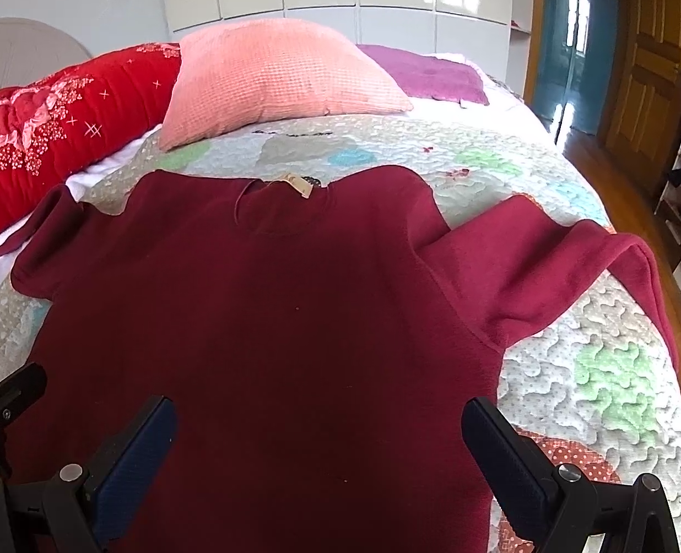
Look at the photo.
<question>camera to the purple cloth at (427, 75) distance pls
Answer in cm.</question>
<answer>67.5 centimetres</answer>
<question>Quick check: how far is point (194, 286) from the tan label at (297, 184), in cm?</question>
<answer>15.4 centimetres</answer>
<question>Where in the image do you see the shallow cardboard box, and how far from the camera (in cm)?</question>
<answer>I can't answer that: there isn't a shallow cardboard box in the photo.</answer>
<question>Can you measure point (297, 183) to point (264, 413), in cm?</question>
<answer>23.5 centimetres</answer>
